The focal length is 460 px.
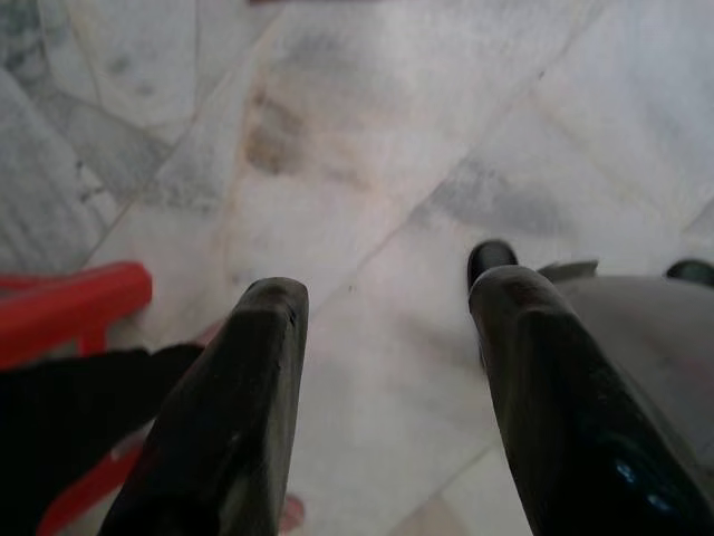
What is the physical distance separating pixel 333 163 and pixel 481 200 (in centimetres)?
20.7

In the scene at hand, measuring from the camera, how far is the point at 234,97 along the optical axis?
2.064 ft

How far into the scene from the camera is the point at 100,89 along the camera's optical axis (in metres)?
0.654

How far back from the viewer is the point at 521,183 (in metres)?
0.594

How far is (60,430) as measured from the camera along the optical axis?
1.088 feet

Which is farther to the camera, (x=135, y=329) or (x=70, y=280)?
(x=135, y=329)

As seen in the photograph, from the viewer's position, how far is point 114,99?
0.653m

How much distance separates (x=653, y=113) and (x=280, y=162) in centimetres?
48.6

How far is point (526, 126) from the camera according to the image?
0.583 meters

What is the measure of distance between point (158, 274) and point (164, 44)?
328mm

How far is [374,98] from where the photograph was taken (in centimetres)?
60.4

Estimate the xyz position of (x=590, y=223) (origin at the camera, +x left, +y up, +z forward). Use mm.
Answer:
(-305, 57, 590)

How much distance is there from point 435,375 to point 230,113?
1.542 feet

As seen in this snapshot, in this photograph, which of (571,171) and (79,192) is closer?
(571,171)

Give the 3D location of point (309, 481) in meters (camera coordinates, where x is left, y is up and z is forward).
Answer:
(0.075, -0.330, 0.697)

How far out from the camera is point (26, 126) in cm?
67.7

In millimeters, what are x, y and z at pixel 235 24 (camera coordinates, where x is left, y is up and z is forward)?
(166, 331, 614)

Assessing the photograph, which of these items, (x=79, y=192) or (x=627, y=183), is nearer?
(x=627, y=183)

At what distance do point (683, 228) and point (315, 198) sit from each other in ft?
1.587

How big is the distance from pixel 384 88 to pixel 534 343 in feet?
1.922

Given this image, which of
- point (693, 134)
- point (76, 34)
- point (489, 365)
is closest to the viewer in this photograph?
point (489, 365)

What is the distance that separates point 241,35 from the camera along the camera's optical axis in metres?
0.615

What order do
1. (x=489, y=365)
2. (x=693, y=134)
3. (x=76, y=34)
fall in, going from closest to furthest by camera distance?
(x=489, y=365) → (x=693, y=134) → (x=76, y=34)
